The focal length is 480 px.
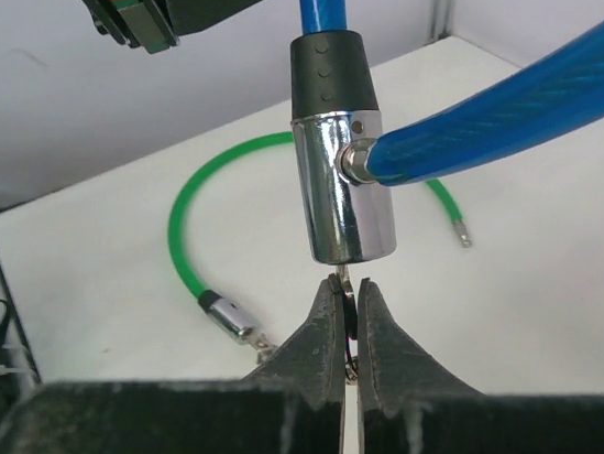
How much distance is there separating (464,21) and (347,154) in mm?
774

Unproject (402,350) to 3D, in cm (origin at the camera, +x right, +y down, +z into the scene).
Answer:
(1.9, 2.4, 8.9)

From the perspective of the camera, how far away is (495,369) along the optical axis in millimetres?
363

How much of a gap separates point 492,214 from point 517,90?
0.446m

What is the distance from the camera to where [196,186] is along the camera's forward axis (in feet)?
1.791

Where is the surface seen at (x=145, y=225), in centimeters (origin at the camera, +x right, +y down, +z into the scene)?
(-15.9, -0.1, 51.1)

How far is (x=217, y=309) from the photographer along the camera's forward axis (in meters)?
0.408

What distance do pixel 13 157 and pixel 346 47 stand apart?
1.885ft

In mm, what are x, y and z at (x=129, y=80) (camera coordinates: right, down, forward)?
(-203, -174, 595)

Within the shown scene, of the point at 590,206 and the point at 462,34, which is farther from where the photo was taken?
the point at 462,34

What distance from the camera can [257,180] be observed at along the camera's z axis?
21.54 inches

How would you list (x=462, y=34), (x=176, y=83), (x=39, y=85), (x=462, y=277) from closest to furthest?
(x=462, y=277) → (x=39, y=85) → (x=176, y=83) → (x=462, y=34)

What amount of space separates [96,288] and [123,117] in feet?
0.826

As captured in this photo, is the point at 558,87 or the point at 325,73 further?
the point at 325,73

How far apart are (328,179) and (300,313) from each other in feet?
1.036

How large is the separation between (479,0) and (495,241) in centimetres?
46.9

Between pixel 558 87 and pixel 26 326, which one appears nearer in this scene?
pixel 558 87

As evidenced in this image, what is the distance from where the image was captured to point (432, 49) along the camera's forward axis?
0.743 m

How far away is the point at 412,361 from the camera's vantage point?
0.272ft

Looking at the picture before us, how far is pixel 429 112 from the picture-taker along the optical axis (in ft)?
2.029

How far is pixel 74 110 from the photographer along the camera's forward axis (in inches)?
22.98

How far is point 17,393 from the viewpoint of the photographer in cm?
38.5

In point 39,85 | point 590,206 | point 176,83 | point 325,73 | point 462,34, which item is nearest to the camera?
point 325,73
